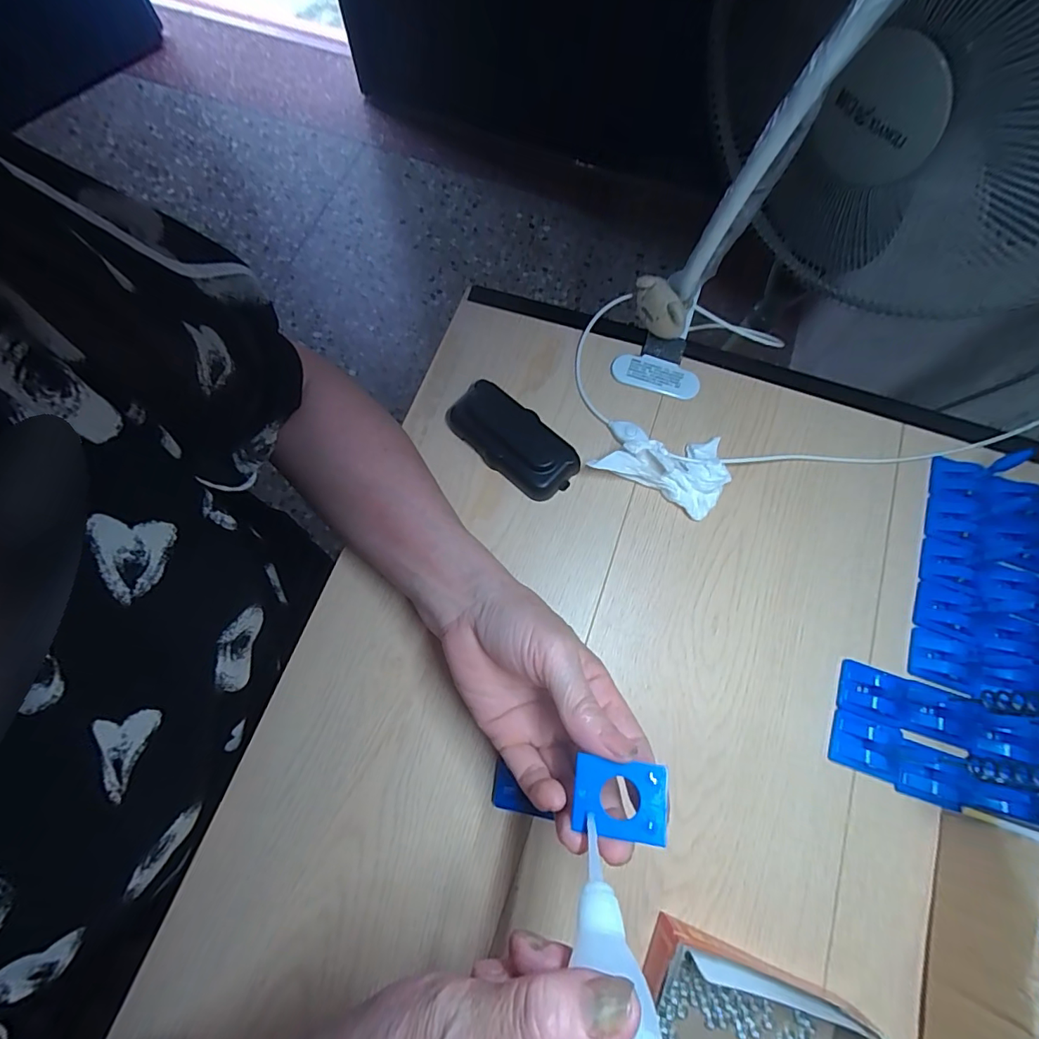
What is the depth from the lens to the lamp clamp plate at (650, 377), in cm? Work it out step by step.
Opposite edges: (612, 362), (700, 387)
Physical size across the view ~ 7.7 cm
Size in pixels = sqrt((700 - 612)**2 + (387 - 362)**2) = 91 px
Focal length ~ 490 px
Depth = focal length * physical size / size in pixels = 490 * 7.7 / 91 = 41.5 cm
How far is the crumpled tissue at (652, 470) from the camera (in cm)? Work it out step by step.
Opposite edges: (621, 424), (731, 478)
Physical size across the view ~ 9.3 cm
Size in pixels = sqrt((731 - 621)**2 + (478 - 424)**2) = 123 px
Depth = focal length * physical size / size in pixels = 490 * 9.3 / 123 = 37.0 cm
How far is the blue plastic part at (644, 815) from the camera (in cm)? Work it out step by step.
Opposite edges: (572, 800), (668, 800)
Physical size across the view ~ 4.4 cm
Size in pixels = 668 - 572 = 96 px
Depth = focal length * physical size / size in pixels = 490 * 4.4 / 96 = 22.5 cm
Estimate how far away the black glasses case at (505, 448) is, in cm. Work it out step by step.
Opposite edges: (461, 395), (566, 489)
Physical size across the view ~ 11.1 cm
Size in pixels = sqrt((566 - 461)**2 + (489 - 395)**2) = 141 px
Depth = focal length * physical size / size in pixels = 490 * 11.1 / 141 = 38.6 cm
